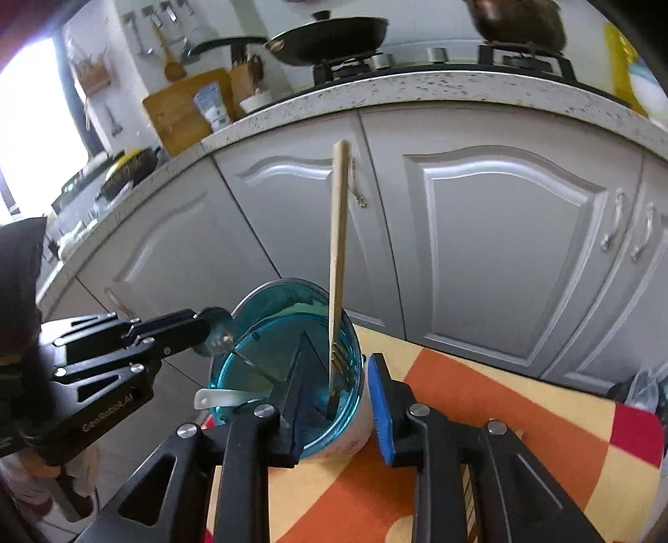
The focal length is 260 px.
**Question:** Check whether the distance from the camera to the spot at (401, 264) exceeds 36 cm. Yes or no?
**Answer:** yes

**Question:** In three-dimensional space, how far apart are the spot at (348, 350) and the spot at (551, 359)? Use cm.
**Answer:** 63.0 cm

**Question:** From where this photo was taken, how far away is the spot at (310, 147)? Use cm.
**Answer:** 41.2 cm

